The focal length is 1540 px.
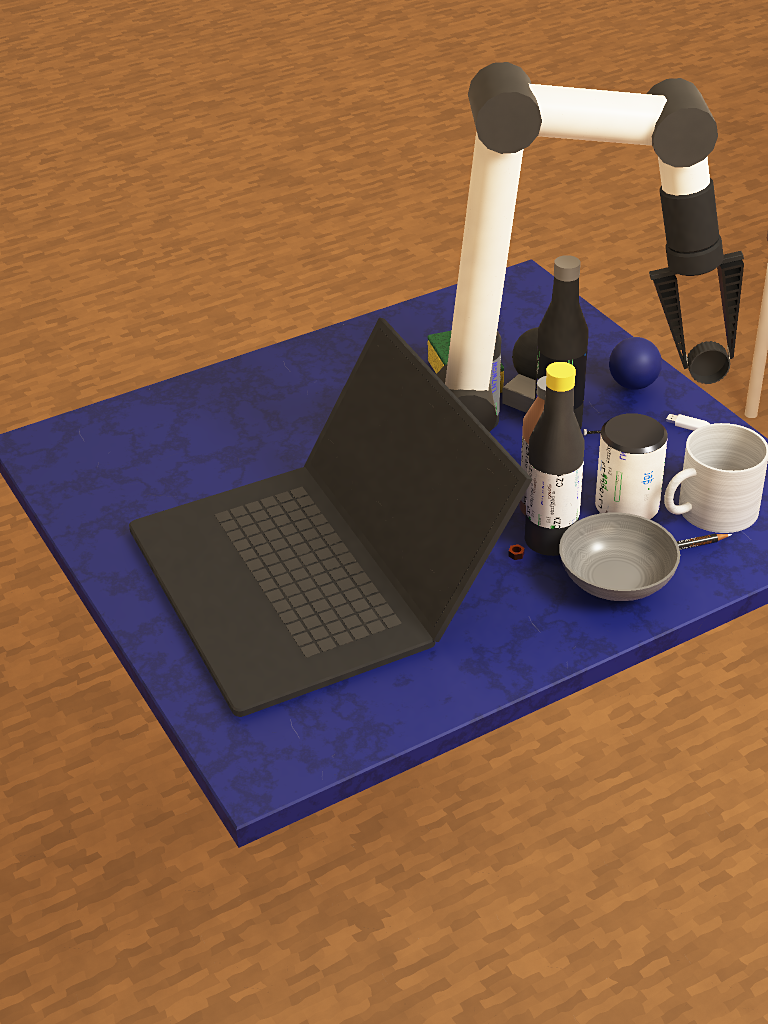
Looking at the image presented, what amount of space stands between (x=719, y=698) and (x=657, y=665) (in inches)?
5.20

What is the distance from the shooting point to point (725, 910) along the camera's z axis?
2.44 meters

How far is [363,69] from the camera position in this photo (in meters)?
4.95

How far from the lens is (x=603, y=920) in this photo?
7.963 feet

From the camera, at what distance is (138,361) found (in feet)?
12.07

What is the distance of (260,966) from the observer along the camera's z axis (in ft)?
7.80

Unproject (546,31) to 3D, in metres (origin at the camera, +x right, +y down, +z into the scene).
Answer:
(0.543, -1.607, 5.154)

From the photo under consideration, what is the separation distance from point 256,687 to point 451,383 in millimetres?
423

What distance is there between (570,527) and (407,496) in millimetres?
185

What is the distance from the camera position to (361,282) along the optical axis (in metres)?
3.94

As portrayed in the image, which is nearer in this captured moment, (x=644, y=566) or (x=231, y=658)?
(x=231, y=658)

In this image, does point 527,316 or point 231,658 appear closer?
point 231,658

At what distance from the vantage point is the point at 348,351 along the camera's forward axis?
2.06 meters

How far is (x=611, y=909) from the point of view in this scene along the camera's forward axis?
8.014ft

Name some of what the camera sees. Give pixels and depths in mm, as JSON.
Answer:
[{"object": "pen", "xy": [701, 540], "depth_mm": 1732}, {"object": "laptop", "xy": [340, 538], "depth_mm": 1744}]

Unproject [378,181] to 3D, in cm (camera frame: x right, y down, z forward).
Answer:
(-1.6, -93.4, 435.8)

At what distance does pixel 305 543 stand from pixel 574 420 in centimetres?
33.5
